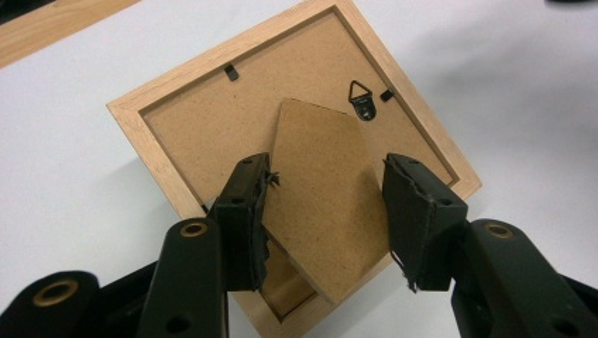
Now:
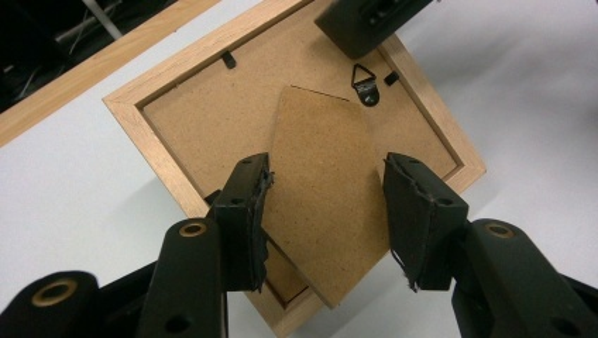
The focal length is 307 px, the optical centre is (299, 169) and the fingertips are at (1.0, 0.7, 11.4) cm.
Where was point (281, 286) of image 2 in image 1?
[277, 299]
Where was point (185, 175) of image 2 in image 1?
[184, 182]
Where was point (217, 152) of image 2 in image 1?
[217, 160]
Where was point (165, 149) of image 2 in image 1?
[165, 155]
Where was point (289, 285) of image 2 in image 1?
[285, 297]
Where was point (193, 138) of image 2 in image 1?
[194, 146]
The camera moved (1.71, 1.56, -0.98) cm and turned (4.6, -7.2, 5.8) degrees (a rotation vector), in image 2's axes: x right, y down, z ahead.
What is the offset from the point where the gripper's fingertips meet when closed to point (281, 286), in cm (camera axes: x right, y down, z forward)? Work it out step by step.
Same point in image 1: (277, 299)
Lens distortion: small
Corrected for the turn = (277, 299) rotated by (-4.6, 7.2, -5.8) degrees = (331, 329)
Shift in x = 331 - 281 = 50 px
Pixels from centre = 331 - 299 = 32 px
Depth = (focal length * move right - pixels from centre * move ahead) / shift = (307 * 1.71 - 32 * (-0.98)) / 50 = (524.97 - (-31.36)) / 50 = 556.33 / 50 = 11.1 cm
Right of the camera = (x - centre x) * depth / focal length = (281 - 299) * 11.1 / 307 = -0.7 cm
Down from the camera = (y - centre y) * depth / focal length = (286 - 169) * 11.1 / 307 = 4.2 cm
From the fingertips = (right, down, depth) - fingertips = (-0.7, 4.2, 11.1) - (1.0, 0.7, 11.4) = (-1.7, 3.5, -0.3) cm
Between the fingers? no
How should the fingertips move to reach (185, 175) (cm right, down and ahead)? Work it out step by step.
Same point in image 1: (184, 182)
Lens distortion: small
Corrected for the turn = (184, 182) rotated by (-4.6, 7.2, -5.8) degrees = (229, 215)
Shift in x = 229 - 185 = 44 px
Pixels from centre = 229 - 299 = -70 px
Depth = (focal length * move right - pixels from centre * move ahead) / shift = (307 * 1.71 - (-70) * (-0.98)) / 44 = (524.97 - 68.6) / 44 = 456.37 / 44 = 10.4 cm
Right of the camera = (x - centre x) * depth / focal length = (185 - 299) * 10.4 / 307 = -3.9 cm
Down from the camera = (y - centre y) * depth / focal length = (175 - 169) * 10.4 / 307 = 0.2 cm
From the fingertips = (right, down, depth) - fingertips = (-3.9, 0.2, 10.4) - (1.0, 0.7, 11.4) = (-4.9, -0.5, -1.0) cm
Between the fingers? maybe
